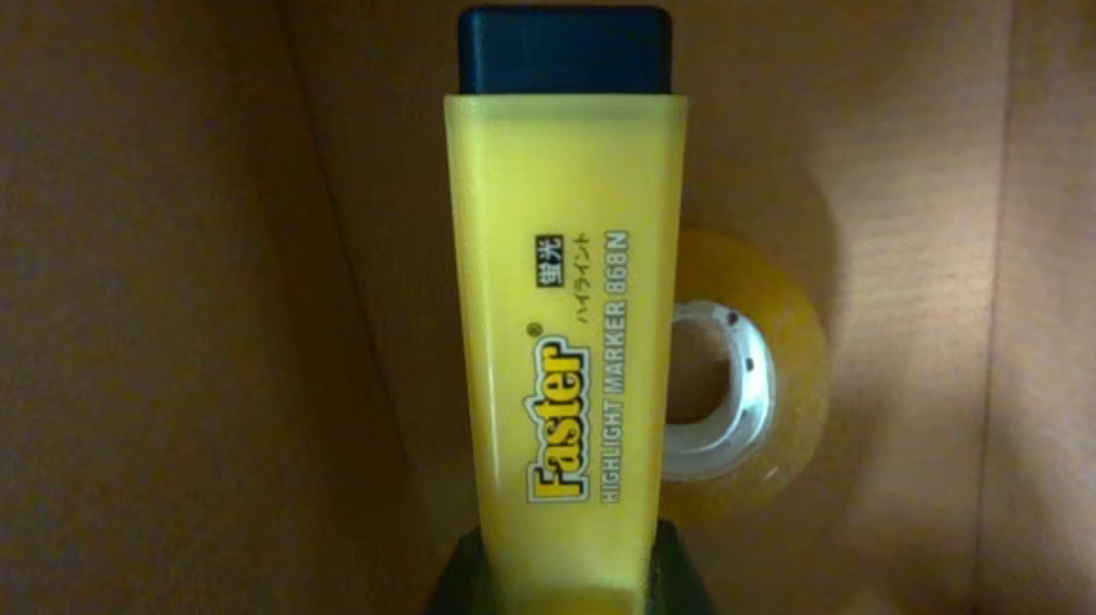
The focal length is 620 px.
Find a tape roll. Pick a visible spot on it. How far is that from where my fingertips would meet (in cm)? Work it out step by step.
Where the fingertips would meet: at (572, 564), depth: about 9.5 cm
Tape roll: at (737, 453), depth: about 12.6 cm
Forward = object depth - fingertip depth = 12.6 - 9.5 = 3.1 cm
Right of the fingertips: about 3.4 cm
Down from the fingertips: about -1.1 cm
Distance = sqrt(forward^2 + right^2 + down^2) = sqrt(3.1^2 + 3.4^2 + (-1.1)^2) = 4.7 cm
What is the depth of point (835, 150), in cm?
11.8
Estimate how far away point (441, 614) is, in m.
0.067
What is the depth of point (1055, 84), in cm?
10.5
